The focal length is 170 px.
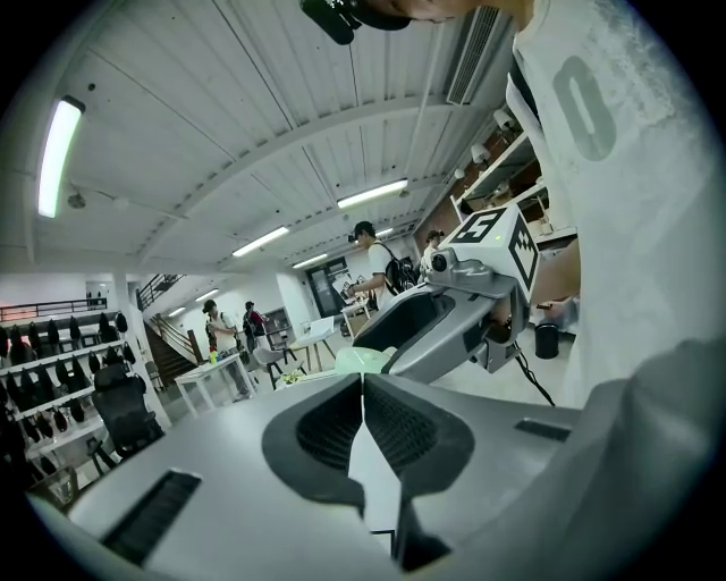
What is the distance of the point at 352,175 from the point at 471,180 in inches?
89.64

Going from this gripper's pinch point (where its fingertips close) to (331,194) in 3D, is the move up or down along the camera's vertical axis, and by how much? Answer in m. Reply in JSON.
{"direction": "up", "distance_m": 1.817}

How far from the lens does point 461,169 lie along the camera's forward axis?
1.842m

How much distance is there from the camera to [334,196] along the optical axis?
3020 millimetres

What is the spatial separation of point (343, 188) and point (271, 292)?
332.2 centimetres

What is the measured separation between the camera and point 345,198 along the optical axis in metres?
2.566

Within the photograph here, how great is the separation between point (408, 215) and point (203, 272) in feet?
18.820

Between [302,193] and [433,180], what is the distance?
276.1 centimetres

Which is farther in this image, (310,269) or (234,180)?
(310,269)

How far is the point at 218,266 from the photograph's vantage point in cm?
360.3

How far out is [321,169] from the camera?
2162 mm

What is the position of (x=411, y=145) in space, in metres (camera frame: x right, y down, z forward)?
(0.755, -2.192, 2.084)

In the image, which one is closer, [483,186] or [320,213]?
[483,186]

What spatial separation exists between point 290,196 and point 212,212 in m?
1.280

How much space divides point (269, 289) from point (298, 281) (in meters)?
0.973

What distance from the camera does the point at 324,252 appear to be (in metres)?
4.983

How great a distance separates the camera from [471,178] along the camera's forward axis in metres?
2.609

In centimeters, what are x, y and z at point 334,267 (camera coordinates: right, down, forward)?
(-81.2, -69.0, 502.8)

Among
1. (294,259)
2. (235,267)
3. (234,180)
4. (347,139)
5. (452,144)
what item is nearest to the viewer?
(234,180)

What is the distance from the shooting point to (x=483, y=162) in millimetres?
1446

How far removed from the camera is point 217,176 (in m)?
1.414

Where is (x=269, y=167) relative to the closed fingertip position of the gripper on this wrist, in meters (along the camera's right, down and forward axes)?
(-1.169, -1.612, 1.628)

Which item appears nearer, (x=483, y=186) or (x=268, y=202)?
(x=483, y=186)

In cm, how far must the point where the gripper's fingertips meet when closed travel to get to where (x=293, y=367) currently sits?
227.9

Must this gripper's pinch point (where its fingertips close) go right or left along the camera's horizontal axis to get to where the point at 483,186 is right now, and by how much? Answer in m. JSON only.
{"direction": "right", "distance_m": 1.485}

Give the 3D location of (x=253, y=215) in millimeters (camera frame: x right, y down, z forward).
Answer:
(-1891, -1325, 2577)

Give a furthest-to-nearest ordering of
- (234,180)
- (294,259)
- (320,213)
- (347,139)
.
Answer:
(294,259) → (320,213) → (347,139) → (234,180)
